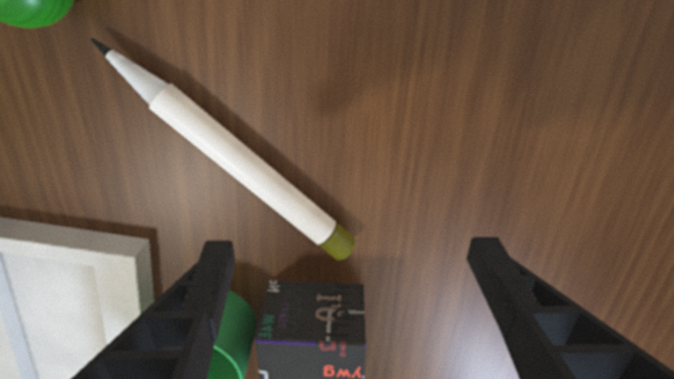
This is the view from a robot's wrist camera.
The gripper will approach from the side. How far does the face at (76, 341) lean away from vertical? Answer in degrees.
90 deg

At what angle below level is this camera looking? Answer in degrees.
63 deg

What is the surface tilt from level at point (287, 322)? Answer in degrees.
90 deg

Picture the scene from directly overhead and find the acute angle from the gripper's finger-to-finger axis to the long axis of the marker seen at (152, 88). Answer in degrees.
43 deg

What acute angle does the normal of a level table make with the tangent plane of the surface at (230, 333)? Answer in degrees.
1 deg

